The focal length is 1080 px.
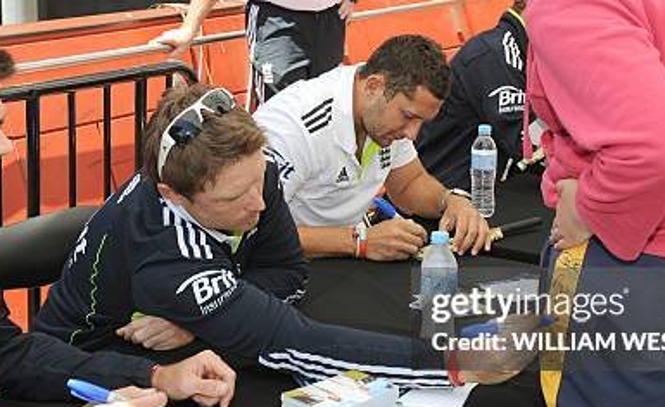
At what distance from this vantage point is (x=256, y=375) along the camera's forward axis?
6.13 feet

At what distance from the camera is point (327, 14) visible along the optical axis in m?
4.80

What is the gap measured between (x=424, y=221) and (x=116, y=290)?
112 cm

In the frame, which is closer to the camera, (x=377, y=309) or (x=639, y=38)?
(x=639, y=38)

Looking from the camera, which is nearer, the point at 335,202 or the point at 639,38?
the point at 639,38

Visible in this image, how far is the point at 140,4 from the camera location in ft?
40.2

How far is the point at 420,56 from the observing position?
2716mm

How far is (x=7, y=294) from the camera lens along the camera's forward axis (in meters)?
3.64

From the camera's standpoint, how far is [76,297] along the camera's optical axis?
2097 mm

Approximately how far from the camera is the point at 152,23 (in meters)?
5.65

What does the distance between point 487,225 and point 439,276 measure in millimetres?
519

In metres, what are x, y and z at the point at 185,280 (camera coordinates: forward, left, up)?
(1.93, 0.26, -0.14)

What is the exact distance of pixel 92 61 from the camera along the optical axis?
13.7ft

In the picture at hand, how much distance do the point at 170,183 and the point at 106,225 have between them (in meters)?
0.20

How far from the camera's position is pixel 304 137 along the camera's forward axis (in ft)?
8.83

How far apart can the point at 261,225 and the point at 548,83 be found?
915 millimetres

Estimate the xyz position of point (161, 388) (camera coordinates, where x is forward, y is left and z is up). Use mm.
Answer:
(1721, 273, -296)

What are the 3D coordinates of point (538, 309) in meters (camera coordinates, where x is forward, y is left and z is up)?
(1.85, -0.35, -0.18)

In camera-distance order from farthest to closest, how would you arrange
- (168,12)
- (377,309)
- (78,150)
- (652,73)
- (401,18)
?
(401,18) > (168,12) > (78,150) > (377,309) > (652,73)

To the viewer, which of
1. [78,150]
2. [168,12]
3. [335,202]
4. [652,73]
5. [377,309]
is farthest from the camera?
[168,12]

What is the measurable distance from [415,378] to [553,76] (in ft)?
1.89

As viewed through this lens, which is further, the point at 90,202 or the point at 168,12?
the point at 168,12

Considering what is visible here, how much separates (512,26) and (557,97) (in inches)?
77.4
